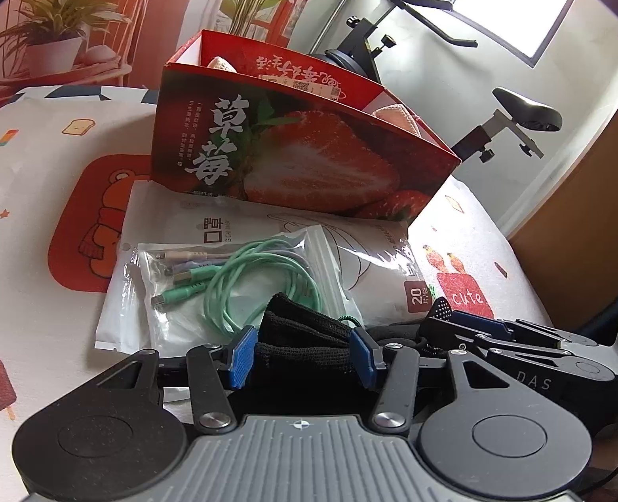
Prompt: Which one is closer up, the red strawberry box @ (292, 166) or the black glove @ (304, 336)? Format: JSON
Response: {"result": "black glove"}

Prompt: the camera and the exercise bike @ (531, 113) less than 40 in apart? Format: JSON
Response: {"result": true}

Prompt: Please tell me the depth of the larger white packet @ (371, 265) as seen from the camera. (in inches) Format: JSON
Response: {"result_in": 9.9}

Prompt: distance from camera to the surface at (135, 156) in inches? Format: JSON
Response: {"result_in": 11.0}

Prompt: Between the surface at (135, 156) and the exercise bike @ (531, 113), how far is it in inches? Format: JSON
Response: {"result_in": 36.3}

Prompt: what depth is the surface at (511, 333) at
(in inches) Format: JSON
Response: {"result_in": 7.5}

